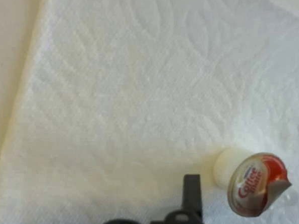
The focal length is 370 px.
**Question:** Do you know how wide the milk at column 252, row 184 is? Report lengths in millimetres. No need to be exact.
**Answer:** 30 mm

